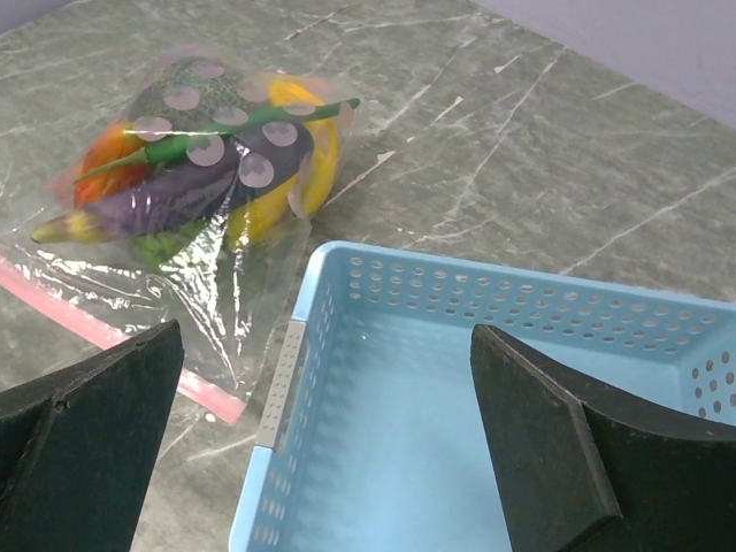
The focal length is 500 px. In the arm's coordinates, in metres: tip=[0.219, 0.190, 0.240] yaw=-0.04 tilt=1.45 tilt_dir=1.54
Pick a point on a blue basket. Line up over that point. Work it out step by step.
Blue basket: at (368, 477)
Spot straight below the gripper: (348, 483)
Offset right in the picture ~ 0.015 m
Offset up in the picture ~ 0.004 m
Picture right, in the arm's axes = (cos(yaw), sin(yaw)) = (cos(-0.04), sin(-0.04)) = (0.999, -0.040)
Picture up, in the arm's axes = (-sin(yaw), cos(yaw)) = (0.040, 0.999)
Move = offset right * picture right + offset up * picture up = 0.015 * (0.999, -0.040) + 0.004 * (0.040, 0.999) = (0.015, 0.003) m
Target = tip + move = (0.219, 0.190) + (0.015, 0.003) = (0.234, 0.193) m
Length of the move = sqrt(0.015**2 + 0.003**2) = 0.015 m
Lined up to begin with (within 0.02 m)? 0.015 < 0.02, so yes
